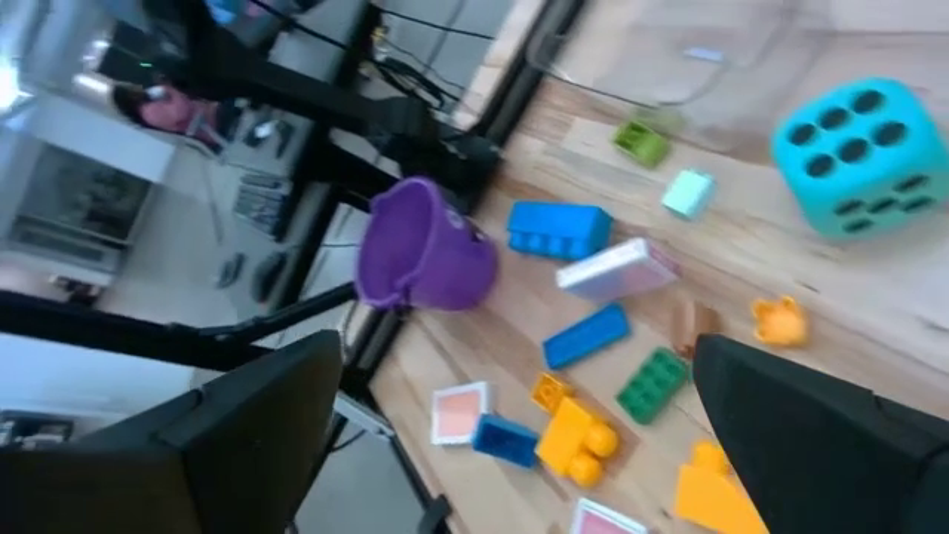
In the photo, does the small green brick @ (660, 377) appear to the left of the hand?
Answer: No
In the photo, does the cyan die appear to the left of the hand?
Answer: No
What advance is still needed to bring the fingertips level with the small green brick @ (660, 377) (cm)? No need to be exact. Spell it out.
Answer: Twenty-six centimetres
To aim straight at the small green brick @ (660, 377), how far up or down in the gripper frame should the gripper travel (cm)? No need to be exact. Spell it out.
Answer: Down eighteen centimetres
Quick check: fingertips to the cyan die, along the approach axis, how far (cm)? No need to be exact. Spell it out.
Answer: Twenty-two centimetres
